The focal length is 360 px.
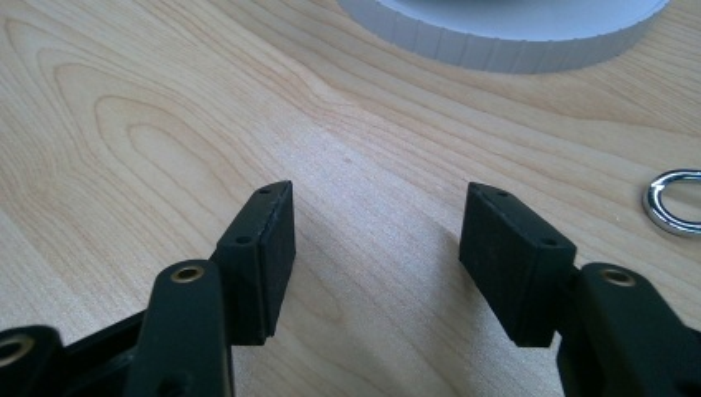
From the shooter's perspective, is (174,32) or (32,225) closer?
(32,225)

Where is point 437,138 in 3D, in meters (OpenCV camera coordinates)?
(0.031, -0.022, 0.129)

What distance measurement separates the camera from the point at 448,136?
5.11 inches

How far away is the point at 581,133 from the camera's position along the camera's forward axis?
131 mm

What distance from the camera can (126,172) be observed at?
0.12 metres

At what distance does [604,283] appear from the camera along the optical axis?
0.200 feet

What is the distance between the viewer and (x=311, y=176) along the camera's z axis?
0.12 m

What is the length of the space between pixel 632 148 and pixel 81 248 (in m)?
0.19

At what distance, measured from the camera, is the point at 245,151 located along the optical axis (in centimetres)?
12.6

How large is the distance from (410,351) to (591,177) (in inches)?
3.37

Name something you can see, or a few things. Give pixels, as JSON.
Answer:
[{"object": "metal ring", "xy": [673, 202]}]

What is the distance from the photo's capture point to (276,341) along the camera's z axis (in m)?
0.10

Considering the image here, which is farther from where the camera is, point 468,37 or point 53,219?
point 468,37

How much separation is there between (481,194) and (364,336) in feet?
0.16

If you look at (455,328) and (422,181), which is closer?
(455,328)

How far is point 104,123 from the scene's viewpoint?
0.13 m

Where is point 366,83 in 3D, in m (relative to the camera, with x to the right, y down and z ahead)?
(0.006, -0.046, 0.143)

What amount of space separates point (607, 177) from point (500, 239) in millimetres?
73
